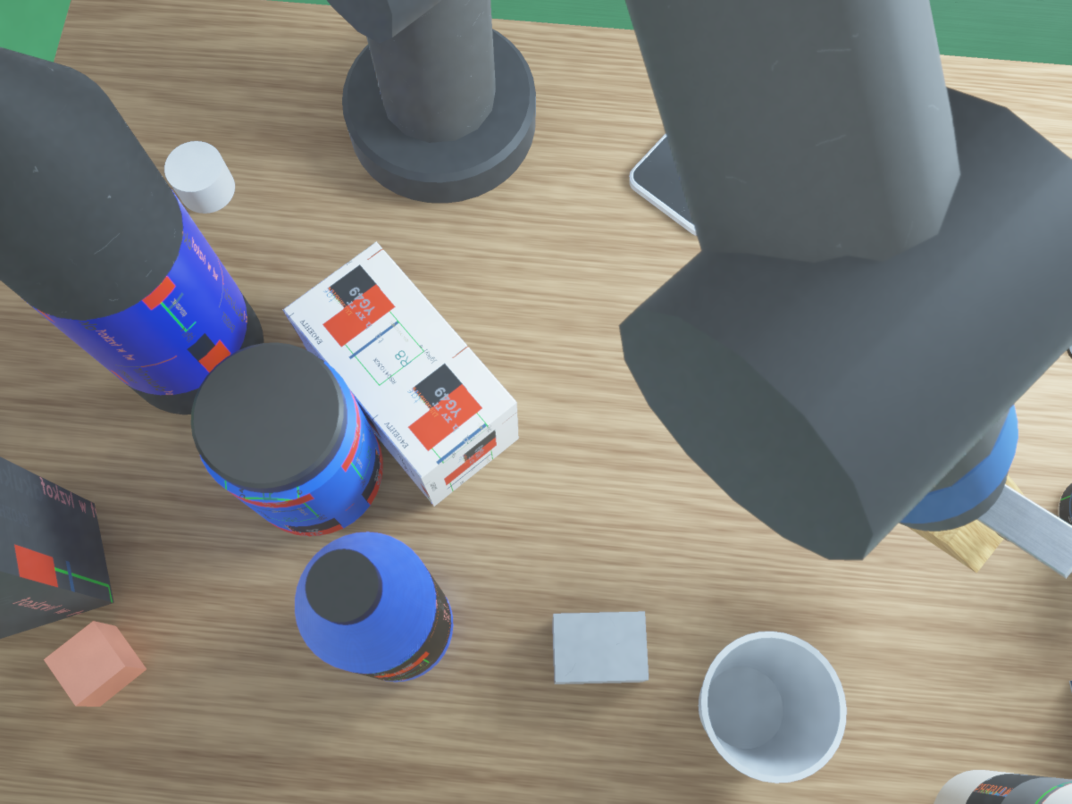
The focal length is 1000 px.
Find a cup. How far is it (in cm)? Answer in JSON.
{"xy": [773, 707], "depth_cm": 56.8}
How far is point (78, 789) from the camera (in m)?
0.557
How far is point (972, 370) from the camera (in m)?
0.259
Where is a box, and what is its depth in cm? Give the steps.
Position in the image: (406, 372)
Endpoints: (329, 276), (484, 465)
Size in pixels = √((484 - 329)² + (465 - 276)²) = 244 px
Real size ≈ 14.2 cm
Depth = focal length × real size / size in pixels = 1000 × 14.2 / 244 = 58.2 cm
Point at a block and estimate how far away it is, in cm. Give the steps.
Position in the image: (599, 648)
Endpoints: (553, 649), (645, 646)
Size in pixels = √((645 - 553)² + (649 - 646)²) = 92 px
Real size ≈ 5.1 cm
Depth = focal length × real size / size in pixels = 1000 × 5.1 / 92 = 55.4 cm
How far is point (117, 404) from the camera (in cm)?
62.5
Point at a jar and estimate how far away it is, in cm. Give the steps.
Position in the image: (287, 439)
Endpoints: (242, 501), (338, 373)
Size in pixels = √((338 - 242)² + (501 - 373)²) = 160 px
Real size ≈ 8.0 cm
Depth = focal length × real size / size in pixels = 1000 × 8.0 / 160 = 50.0 cm
